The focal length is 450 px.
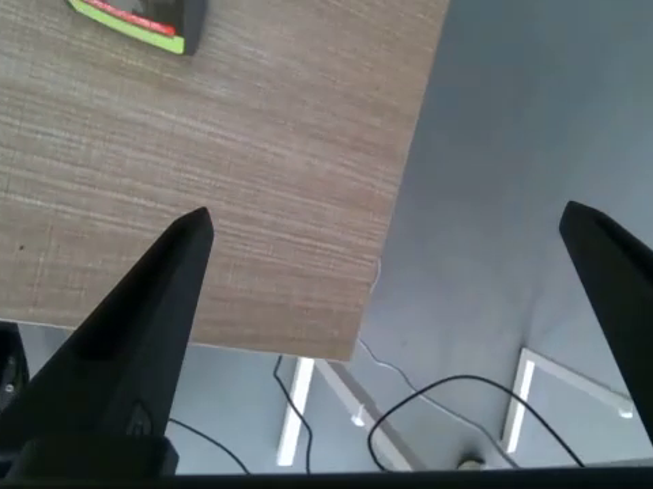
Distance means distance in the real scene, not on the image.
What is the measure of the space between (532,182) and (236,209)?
1110 mm

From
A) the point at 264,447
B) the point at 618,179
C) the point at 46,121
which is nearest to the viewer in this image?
the point at 46,121

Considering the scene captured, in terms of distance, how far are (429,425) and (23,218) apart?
43.92 inches

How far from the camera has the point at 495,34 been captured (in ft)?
3.57

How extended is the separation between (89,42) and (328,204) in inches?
6.30

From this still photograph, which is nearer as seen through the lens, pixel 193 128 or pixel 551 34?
pixel 193 128

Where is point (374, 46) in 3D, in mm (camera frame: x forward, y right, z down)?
(289, 32, -130)

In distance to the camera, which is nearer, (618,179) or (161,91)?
(161,91)

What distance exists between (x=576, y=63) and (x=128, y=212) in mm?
1318

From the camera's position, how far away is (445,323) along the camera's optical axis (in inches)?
44.42

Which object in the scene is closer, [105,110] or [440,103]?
[105,110]

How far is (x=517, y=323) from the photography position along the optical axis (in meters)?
1.21

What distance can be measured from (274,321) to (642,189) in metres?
1.47

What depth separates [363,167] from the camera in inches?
11.84

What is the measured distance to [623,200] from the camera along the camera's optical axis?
1304 millimetres

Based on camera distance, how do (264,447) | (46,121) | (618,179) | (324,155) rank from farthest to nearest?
(618,179) → (264,447) → (324,155) → (46,121)

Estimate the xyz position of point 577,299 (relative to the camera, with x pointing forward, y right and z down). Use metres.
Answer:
(1.286, 0.752, 0.165)

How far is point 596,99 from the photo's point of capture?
1.22 m

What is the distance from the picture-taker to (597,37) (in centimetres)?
119.5

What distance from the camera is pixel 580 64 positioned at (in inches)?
46.73

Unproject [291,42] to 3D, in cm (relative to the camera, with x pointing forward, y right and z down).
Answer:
(27.0, -2.1, -12.3)

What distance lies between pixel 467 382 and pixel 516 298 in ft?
0.88

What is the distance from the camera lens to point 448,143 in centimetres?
108.1
